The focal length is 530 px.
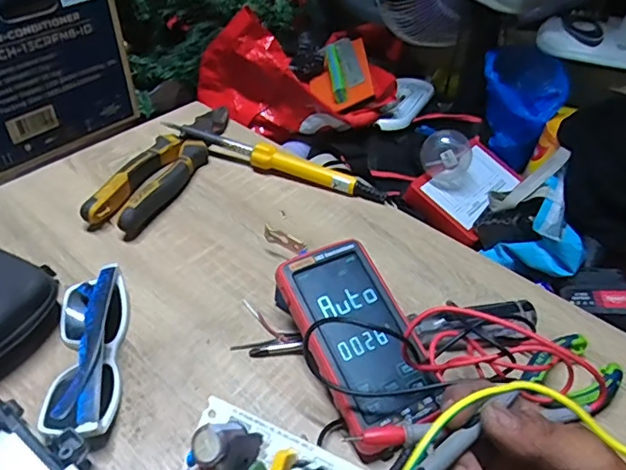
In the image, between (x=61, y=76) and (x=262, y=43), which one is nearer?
(x=61, y=76)

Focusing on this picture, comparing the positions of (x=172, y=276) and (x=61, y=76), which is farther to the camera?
(x=61, y=76)

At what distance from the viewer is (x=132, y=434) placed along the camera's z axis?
0.363m

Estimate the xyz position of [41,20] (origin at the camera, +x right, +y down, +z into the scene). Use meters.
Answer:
(-0.393, -0.310, 0.768)

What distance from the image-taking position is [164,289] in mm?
457

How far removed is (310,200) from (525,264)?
1.647 ft

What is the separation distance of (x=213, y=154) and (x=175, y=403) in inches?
12.16

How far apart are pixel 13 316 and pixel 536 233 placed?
736 millimetres

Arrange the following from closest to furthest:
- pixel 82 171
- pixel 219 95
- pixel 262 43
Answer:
pixel 82 171
pixel 262 43
pixel 219 95

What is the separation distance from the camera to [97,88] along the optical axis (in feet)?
2.899

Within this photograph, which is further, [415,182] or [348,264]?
[415,182]

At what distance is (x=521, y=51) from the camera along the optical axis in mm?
1059

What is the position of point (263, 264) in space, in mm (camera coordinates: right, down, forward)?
(-45, 27, 480)

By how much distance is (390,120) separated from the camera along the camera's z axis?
3.567 ft

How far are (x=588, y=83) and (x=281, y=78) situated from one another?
0.619 meters

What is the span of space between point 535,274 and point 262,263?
0.585 m

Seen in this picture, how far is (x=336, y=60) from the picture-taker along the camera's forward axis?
1110mm

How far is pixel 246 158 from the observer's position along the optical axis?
58.5cm

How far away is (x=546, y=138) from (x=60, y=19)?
0.860m

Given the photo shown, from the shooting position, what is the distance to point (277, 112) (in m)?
1.057

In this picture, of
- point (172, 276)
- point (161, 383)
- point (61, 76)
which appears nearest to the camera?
point (161, 383)

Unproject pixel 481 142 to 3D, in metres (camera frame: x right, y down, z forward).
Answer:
(0.353, -0.193, 1.098)

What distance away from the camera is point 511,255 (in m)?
0.901
